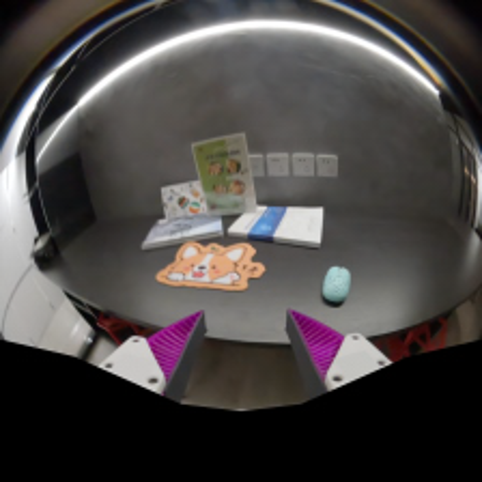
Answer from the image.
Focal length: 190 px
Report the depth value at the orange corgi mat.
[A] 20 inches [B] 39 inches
[A]

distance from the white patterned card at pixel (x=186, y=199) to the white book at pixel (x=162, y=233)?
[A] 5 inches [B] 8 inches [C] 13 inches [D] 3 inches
[B]

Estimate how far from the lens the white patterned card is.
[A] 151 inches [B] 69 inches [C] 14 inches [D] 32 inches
[D]

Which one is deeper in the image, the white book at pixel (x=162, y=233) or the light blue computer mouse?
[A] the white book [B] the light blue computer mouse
[A]

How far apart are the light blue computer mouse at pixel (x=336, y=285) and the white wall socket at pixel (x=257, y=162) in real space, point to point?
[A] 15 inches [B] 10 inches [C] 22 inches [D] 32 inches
[C]

